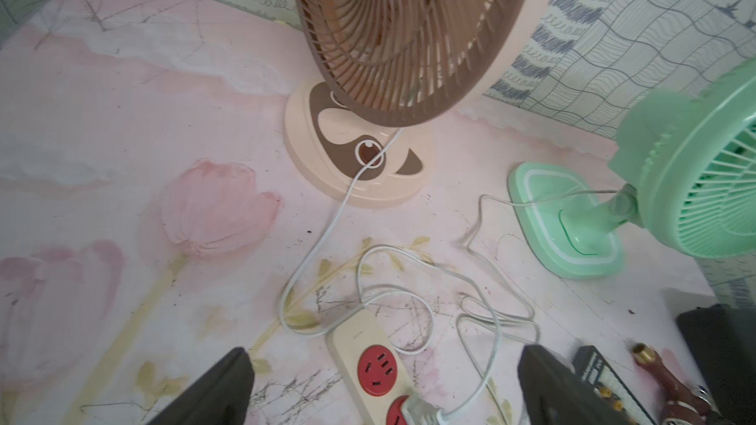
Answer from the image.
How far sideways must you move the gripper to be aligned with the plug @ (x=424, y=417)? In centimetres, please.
Maybe 2.9 centimeters right.
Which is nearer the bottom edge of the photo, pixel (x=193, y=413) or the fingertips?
Pixel (x=193, y=413) is nearer the bottom of the photo than the fingertips.
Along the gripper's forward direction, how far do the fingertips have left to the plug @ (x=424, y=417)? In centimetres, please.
6.2 centimeters in the pointing direction.
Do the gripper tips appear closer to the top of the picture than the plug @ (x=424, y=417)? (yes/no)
Yes.
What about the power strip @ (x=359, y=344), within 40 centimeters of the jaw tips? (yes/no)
yes
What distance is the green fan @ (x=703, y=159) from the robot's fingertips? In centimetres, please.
About 32.8 centimeters from the green fan.
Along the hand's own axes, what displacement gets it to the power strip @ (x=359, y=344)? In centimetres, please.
Go 2.4 centimeters left, 13.4 centimeters down and 11.2 centimeters forward.
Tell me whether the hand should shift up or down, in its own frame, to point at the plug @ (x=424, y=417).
In the gripper frame, the vertical direction toward the plug @ (x=424, y=417) is down.
